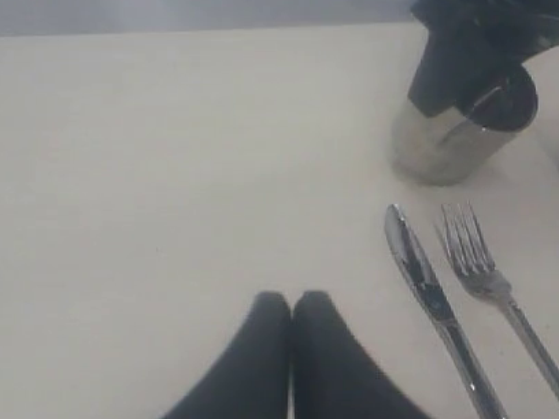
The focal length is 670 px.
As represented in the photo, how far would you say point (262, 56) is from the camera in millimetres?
620

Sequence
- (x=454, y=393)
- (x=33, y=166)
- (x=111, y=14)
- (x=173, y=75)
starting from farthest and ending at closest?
(x=111, y=14), (x=173, y=75), (x=33, y=166), (x=454, y=393)

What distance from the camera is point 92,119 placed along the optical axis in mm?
528

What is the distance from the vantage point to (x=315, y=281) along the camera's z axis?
0.384m

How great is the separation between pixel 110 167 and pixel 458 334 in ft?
0.862

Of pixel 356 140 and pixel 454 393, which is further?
pixel 356 140

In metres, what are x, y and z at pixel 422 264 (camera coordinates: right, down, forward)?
(0.083, 0.032, 0.389)

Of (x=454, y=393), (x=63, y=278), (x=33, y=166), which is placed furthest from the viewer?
(x=33, y=166)

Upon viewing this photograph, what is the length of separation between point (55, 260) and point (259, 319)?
1.069 feet

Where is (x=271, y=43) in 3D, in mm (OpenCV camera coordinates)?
(-7, -161, 644)

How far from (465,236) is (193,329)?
174 millimetres

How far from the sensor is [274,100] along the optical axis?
0.553 metres

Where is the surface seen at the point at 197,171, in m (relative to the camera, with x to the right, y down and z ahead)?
(-0.057, -0.026, 0.470)

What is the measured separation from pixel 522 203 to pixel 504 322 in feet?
0.381

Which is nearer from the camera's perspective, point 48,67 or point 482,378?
point 482,378

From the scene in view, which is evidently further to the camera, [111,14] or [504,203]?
[111,14]

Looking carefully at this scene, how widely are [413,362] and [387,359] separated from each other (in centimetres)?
1.3

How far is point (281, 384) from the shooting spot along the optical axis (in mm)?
88

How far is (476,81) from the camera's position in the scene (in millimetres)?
381

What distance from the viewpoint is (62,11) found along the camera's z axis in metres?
0.832

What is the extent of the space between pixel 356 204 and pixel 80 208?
0.179 m

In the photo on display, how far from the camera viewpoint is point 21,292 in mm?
384

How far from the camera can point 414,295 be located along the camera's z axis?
374 mm
